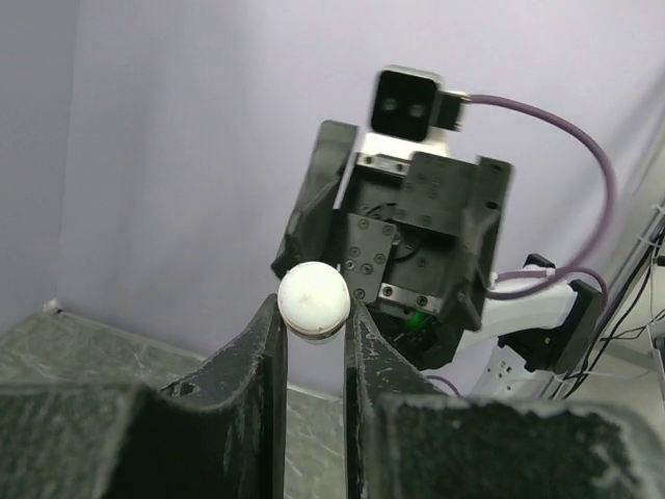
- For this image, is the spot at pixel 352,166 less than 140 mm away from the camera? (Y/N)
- N
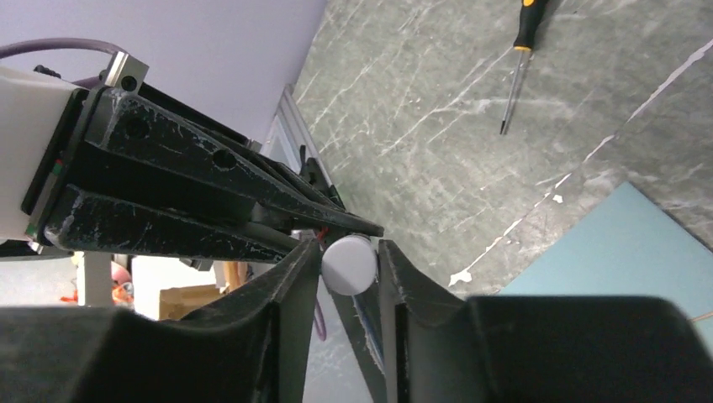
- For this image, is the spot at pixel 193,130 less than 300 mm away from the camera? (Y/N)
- Y
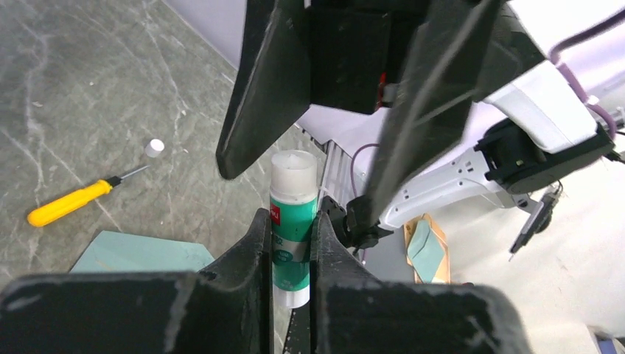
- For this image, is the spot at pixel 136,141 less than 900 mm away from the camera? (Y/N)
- Y
